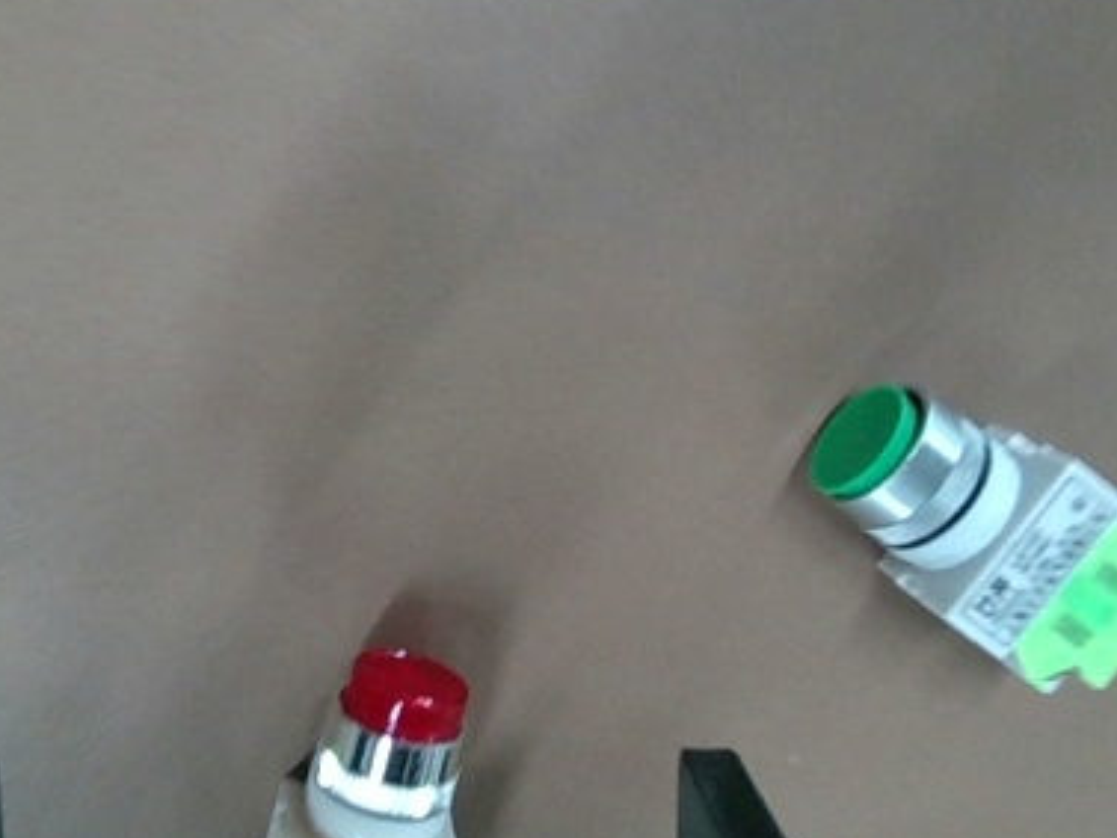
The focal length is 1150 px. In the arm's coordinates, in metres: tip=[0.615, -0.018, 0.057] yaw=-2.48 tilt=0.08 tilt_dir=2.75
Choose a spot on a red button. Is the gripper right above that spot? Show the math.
Red button: at (395, 795)
Spot straight below the gripper: (352, 608)
Gap right in the image ≈ 0.008 m
Gap up in the image ≈ -0.026 m
Image right, in the arm's axes = (cos(yaw), sin(yaw)) = (cos(-2.48), sin(-2.48)) = (-0.789, -0.614)
Image up, in the arm's axes = (-sin(yaw), cos(yaw)) = (0.614, -0.789)
Move = gap right × image right + gap up × image up = 0.008 × (-0.789, -0.614) + (-0.026) × (0.614, -0.789) = (-0.022, 0.016) m
Goal = tip + move = (0.615, -0.018) + (-0.022, 0.016) = (0.593, -0.002) m
Distance to move = √((-0.022)² + 0.016²) = 0.027 m
Lined up (within 0.02 m)? 0.027 ≥ 0.02, so no
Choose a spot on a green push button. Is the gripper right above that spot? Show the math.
Green push button: at (976, 528)
Spot straight below the gripper: (352, 608)
Gap right in the image ≈ 0.114 m
Gap up in the image ≈ 0.021 m
Image right, in the arm's axes = (cos(yaw), sin(yaw)) = (cos(-2.48), sin(-2.48)) = (-0.789, -0.614)
Image up, in the arm's axes = (-sin(yaw), cos(yaw)) = (0.614, -0.789)
Move = gap right × image right + gap up × image up = 0.114 × (-0.789, -0.614) + 0.021 × (0.614, -0.789) = (-0.077, -0.087) m
Goal = tip + move = (0.615, -0.018) + (-0.077, -0.087) = (0.538, -0.105) m
Distance to move = √((-0.077)² + (-0.087)²) = 0.116 m
Lined up (within 0.02 m)? 0.116 ≥ 0.02, so no
